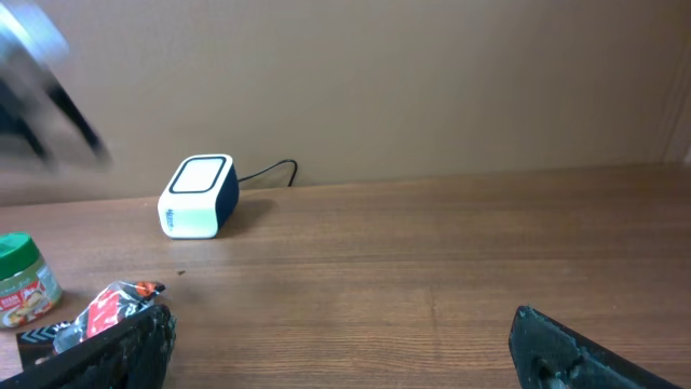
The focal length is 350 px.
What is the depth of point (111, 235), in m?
0.542
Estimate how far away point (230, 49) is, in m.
0.556
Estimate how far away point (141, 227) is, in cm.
55.6
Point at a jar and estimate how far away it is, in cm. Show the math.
Location: (29, 287)
Endpoints: (30, 237), (30, 320)
Size in pixels = 320 − 237 = 83 px
True size ≈ 9.0 cm
Distance from the camera = focal length × true size / size in pixels = 350 × 9.0 / 83 = 38.0 cm
